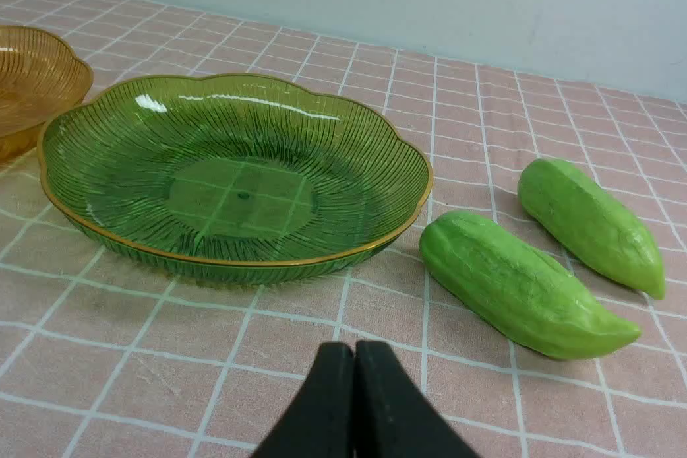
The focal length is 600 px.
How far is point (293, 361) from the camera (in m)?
0.304
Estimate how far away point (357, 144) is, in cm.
45.6
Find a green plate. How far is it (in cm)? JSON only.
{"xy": [217, 267], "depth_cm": 30.9}
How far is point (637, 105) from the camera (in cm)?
68.3
